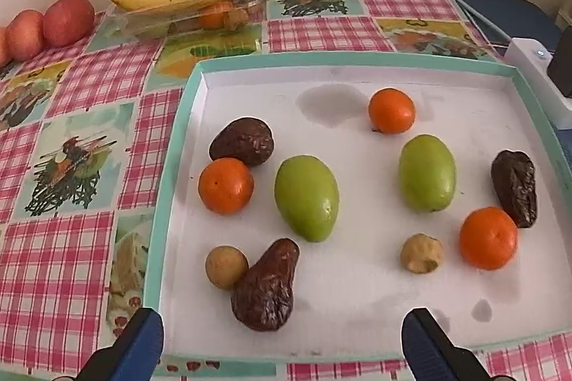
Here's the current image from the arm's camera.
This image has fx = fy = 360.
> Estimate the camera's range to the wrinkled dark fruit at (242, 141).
0.230 m
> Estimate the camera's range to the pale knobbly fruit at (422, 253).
0.194 m
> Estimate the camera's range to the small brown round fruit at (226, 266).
0.197 m
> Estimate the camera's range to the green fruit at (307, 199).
0.205 m
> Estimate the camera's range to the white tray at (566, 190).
0.206 m
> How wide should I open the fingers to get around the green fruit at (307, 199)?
0.039 m
